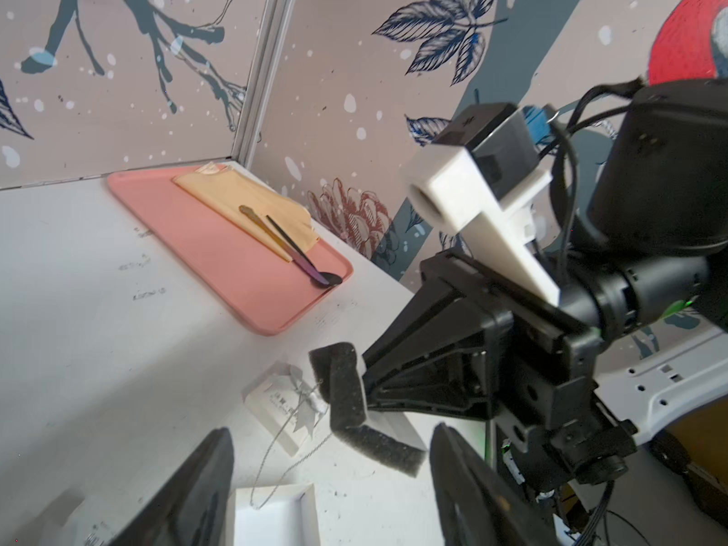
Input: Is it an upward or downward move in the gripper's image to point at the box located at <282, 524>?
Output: Down.
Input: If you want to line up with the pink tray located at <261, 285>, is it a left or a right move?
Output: Left.
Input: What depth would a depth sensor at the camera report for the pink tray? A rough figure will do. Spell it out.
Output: Forty-seven centimetres.
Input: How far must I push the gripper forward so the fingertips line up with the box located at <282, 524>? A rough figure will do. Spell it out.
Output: Eight centimetres.
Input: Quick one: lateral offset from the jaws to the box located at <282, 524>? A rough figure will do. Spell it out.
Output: Left: four centimetres.
